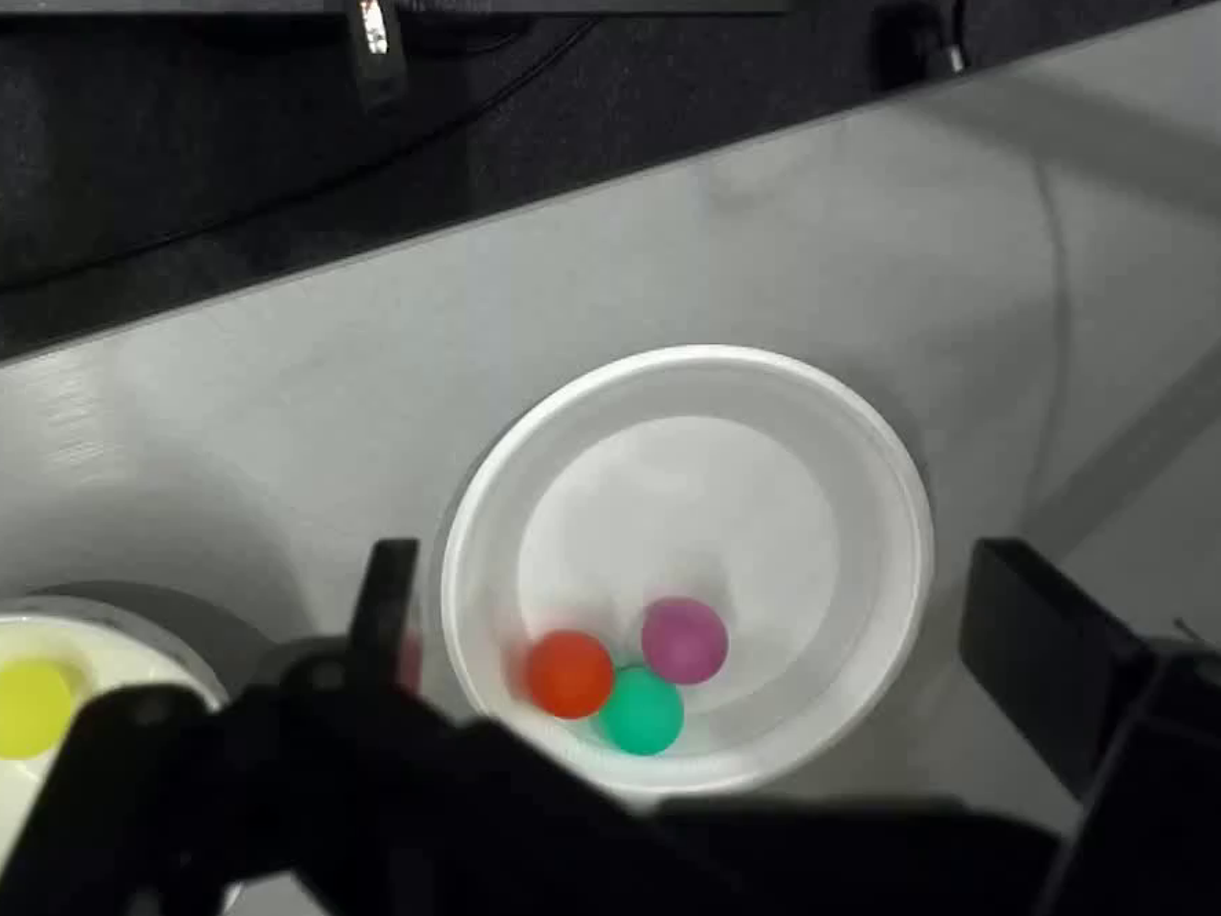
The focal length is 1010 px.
<question>Counting sideways only, which of the yellow ball near (26, 697) or the red ball near (571, 672) sits farther from the right side of the frame?</question>
<answer>The yellow ball</answer>
<question>Nudge the red ball near (571, 672) a little rightward in the picture: are the yellow ball near (26, 697) and the red ball near (571, 672) then further apart or closer together?</question>
<answer>Further apart</answer>
